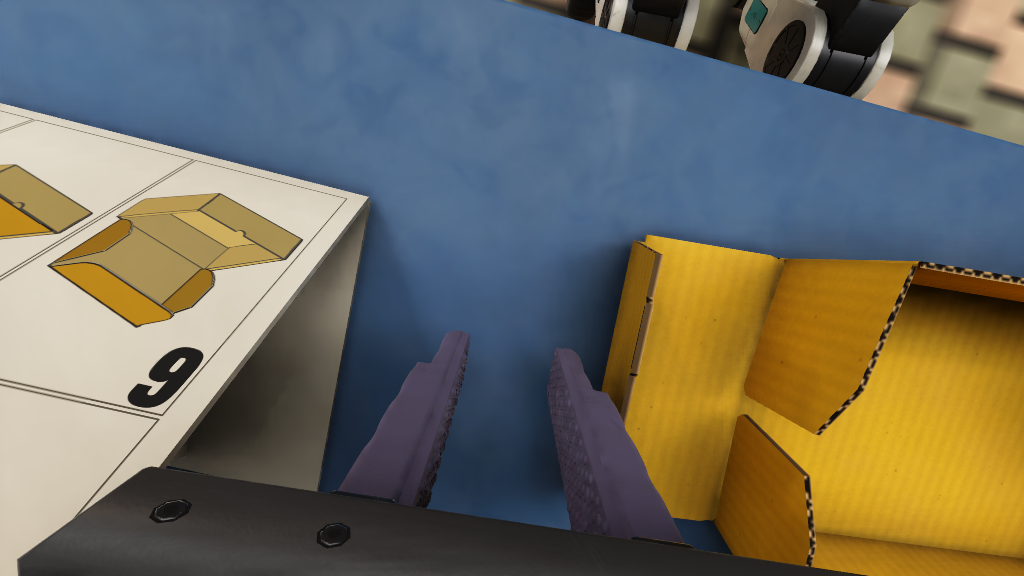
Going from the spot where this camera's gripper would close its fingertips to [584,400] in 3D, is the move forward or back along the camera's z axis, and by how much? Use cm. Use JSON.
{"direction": "back", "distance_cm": 5.7}

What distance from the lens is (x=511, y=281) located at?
24.3cm

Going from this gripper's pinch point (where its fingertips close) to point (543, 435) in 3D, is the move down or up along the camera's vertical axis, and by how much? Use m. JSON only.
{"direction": "down", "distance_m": 0.055}

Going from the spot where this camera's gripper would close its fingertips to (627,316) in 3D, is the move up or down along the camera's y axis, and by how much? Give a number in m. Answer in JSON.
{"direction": "up", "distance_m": 0.023}

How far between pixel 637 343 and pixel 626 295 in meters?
0.055

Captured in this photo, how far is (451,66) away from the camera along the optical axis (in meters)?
0.220

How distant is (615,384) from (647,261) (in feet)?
0.198

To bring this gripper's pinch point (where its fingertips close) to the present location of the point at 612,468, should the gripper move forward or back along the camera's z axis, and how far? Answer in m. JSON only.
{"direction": "back", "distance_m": 0.094}

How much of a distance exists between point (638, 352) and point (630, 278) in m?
0.058

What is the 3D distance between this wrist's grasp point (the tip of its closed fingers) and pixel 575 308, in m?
0.061

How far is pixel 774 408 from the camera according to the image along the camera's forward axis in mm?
208

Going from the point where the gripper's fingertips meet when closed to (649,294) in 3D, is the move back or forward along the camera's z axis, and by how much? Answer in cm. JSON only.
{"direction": "back", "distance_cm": 4.5}

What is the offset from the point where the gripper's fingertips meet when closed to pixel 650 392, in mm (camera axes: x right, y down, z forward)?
(82, 24, 38)

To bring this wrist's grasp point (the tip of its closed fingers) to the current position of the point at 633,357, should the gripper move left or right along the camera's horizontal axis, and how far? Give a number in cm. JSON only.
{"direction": "right", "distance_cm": 4.9}

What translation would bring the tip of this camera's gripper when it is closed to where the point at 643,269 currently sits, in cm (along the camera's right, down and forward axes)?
(5.7, -4.4, -2.8)

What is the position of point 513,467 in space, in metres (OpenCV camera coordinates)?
(0.001, 0.114, 0.267)

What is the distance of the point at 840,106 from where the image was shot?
0.735 feet

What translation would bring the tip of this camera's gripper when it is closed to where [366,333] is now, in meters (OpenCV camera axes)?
(-0.085, -0.010, 0.044)

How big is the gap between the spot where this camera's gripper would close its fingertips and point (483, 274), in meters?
0.059

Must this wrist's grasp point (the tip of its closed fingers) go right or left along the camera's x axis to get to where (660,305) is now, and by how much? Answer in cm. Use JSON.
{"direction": "right", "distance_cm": 8.4}
